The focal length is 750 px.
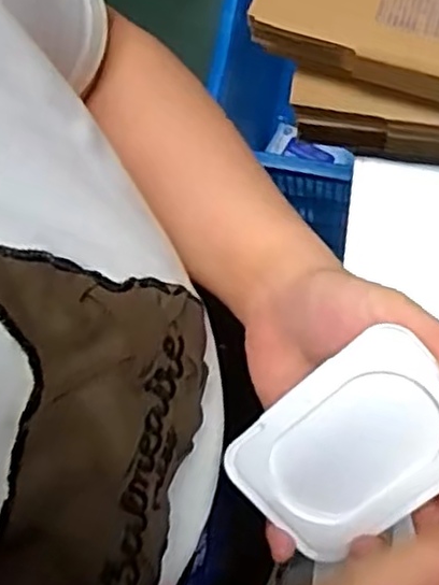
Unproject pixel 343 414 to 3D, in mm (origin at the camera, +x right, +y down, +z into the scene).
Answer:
(54, 53, 323)

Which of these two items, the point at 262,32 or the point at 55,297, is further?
the point at 262,32

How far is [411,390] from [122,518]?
124 mm

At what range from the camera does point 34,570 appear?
26.1 cm

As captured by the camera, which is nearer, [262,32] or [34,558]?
[34,558]

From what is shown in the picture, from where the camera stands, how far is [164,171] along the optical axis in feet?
1.246

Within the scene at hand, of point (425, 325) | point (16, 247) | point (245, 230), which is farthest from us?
point (245, 230)

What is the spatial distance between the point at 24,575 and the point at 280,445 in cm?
12.2

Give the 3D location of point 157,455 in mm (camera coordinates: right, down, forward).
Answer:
(-23, 64, 305)

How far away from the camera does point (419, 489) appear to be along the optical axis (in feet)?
1.044

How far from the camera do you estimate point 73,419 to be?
27.2 cm

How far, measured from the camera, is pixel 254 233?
36.1 cm

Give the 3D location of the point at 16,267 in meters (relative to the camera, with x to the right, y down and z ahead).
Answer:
(-0.064, -0.008, 0.252)

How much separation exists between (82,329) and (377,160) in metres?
0.263

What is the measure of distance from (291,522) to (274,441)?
0.040 meters

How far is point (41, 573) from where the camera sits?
0.262m

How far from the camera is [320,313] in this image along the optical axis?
1.052ft

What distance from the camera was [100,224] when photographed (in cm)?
28.9

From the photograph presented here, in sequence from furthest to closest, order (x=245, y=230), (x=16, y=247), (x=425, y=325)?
1. (x=245, y=230)
2. (x=425, y=325)
3. (x=16, y=247)

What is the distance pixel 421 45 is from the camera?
0.362m

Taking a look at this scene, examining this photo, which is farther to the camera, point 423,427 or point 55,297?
point 423,427

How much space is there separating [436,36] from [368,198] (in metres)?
0.130

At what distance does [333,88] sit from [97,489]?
250mm
